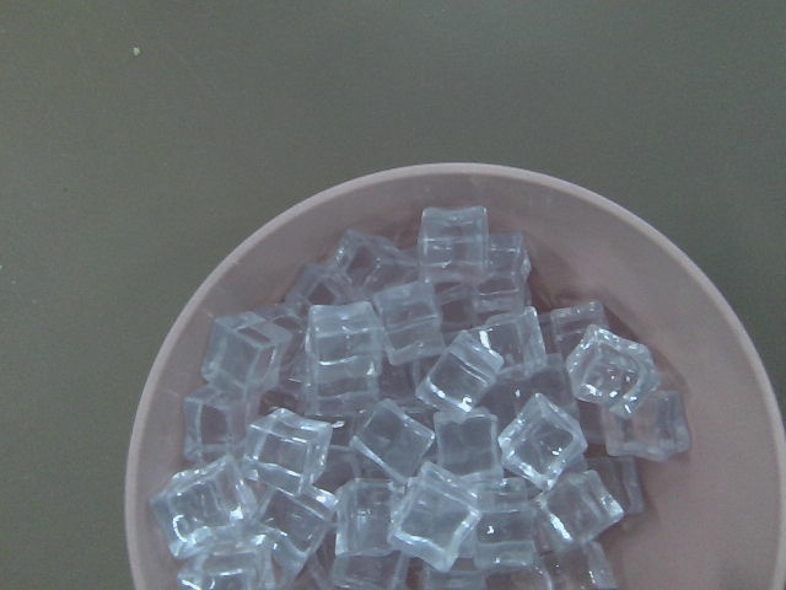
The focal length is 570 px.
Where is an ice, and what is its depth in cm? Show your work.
Location: (542, 441)
Opposite edges: (515, 472), (566, 414)
Apparent size = √((566 − 515)² + (472 − 414)²) = 77 px
Real size ≈ 2.9 cm
Depth = focal length × real size ÷ apparent size = 570 × 2.9 ÷ 77 = 21.5 cm
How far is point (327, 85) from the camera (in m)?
0.29
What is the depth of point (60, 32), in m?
0.29
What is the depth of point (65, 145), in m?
0.28
